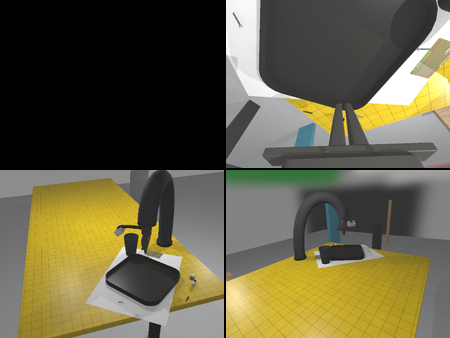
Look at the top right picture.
Query: From the camera's point of view, is the bolt at <423, 49> more than 140 mm away?
Result: Yes.
Query: Tell me the distance between the camera and the card at <435, 58>. I need it in millimeters. Just the number.
Result: 255
Query: the depth at the spot at <438, 84>, in millimeters? Just the number.
Result: 304
